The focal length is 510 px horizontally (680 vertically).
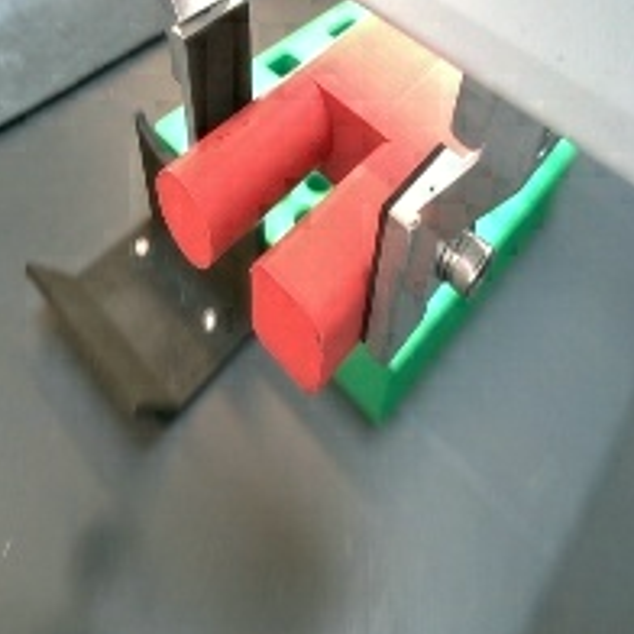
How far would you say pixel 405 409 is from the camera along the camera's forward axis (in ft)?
1.080

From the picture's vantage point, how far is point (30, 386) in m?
0.313

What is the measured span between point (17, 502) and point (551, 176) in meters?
0.390

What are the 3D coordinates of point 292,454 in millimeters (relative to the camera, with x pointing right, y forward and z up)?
(-15, 307, -63)

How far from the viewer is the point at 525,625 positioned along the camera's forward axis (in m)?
0.270

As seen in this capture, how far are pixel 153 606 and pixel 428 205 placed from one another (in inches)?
8.92

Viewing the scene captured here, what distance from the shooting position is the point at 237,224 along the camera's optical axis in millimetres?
144

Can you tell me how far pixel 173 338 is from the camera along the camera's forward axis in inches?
13.10

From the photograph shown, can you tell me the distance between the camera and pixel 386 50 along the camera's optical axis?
0.169 metres

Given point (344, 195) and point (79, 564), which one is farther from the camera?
point (79, 564)

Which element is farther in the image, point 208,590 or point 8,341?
point 8,341

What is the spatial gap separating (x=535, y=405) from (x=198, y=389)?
0.218 m

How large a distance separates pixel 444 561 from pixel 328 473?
7.4 cm

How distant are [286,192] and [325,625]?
0.182m

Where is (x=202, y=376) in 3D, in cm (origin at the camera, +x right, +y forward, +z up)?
(-7.4, 32.0, -2.9)

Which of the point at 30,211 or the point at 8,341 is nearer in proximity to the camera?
the point at 8,341

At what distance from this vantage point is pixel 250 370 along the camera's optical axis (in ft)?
1.095

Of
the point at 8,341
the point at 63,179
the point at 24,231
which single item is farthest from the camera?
the point at 63,179

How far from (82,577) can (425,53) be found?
0.826ft

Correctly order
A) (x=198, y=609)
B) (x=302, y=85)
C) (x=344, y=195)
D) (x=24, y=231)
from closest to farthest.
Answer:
(x=344, y=195) → (x=302, y=85) → (x=198, y=609) → (x=24, y=231)

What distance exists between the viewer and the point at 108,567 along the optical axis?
0.263m

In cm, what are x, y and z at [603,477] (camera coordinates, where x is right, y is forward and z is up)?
(17.0, 31.3, -7.2)

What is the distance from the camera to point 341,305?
12.2 centimetres
